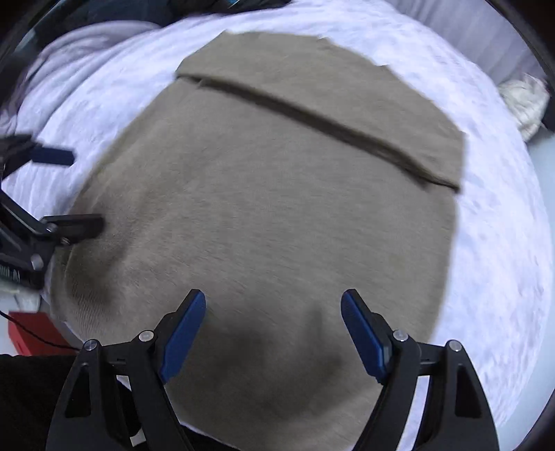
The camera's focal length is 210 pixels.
I'd like the distance from the camera to the garment @ [278, 208].

16.4 centimeters.

Depth estimate for the spot at pixel [376, 265], please.

15.6 centimeters.

Give me the depth of the spot at pixel [252, 338].

13.7 centimeters.

For this image, determine the depth of the spot at pixel [336, 208].

16.7 centimeters.

